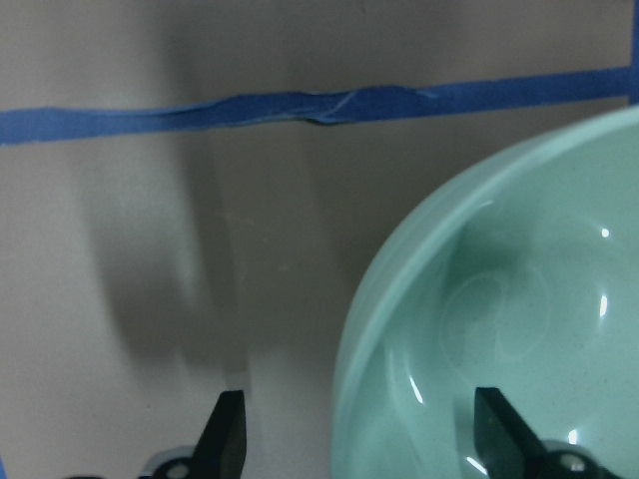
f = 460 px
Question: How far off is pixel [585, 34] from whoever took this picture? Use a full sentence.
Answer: The range from the camera to pixel [585, 34] is 15.6 centimetres.

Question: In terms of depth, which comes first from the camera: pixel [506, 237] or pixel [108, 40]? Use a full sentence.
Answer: Depth-wise, of pixel [506, 237] and pixel [108, 40], the nearer is pixel [108, 40].

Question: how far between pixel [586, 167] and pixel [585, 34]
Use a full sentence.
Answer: As the crow flies, pixel [586, 167] to pixel [585, 34] is 4.6 centimetres.

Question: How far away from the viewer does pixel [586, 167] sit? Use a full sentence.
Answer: Relative to the camera, pixel [586, 167] sits at a depth of 15.2 centimetres.

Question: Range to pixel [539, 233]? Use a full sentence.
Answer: The distance from the camera to pixel [539, 233] is 15.8 centimetres.

